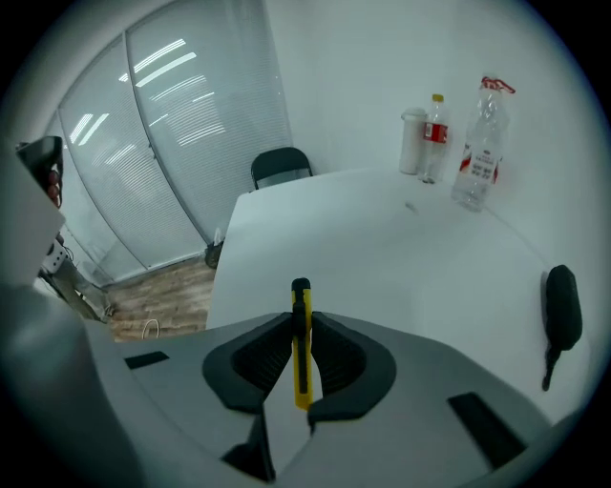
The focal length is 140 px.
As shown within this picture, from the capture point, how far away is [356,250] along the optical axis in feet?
0.68

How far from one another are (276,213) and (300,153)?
967mm

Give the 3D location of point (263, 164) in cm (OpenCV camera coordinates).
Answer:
(-30.9, -59.4, 101.0)

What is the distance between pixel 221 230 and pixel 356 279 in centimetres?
145.0

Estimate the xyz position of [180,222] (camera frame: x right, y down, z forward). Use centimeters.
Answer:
(-119.2, -18.5, 114.0)

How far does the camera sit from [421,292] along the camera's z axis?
14.3 centimetres

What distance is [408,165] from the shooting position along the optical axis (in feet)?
1.23

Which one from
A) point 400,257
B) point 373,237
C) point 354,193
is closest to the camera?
point 400,257

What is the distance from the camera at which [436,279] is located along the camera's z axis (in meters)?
0.15

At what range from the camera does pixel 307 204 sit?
0.32 metres

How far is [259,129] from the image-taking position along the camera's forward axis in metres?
0.91

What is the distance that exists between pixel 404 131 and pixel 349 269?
0.48 metres

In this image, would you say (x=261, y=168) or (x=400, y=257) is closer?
(x=400, y=257)

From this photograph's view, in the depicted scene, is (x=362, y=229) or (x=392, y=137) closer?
(x=362, y=229)

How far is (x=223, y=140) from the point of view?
89.3 cm

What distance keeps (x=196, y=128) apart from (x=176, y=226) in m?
0.92

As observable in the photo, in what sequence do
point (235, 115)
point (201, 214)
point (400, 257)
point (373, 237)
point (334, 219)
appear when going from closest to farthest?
1. point (400, 257)
2. point (373, 237)
3. point (334, 219)
4. point (235, 115)
5. point (201, 214)

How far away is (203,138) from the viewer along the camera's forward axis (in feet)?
2.75

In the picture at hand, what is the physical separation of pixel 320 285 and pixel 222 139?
50.28 inches

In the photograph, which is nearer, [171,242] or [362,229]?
[362,229]

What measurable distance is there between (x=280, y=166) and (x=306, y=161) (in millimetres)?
216

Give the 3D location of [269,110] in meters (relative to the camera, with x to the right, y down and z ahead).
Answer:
(-0.258, -0.985, 0.840)

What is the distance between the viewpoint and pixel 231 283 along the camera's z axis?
0.644 ft
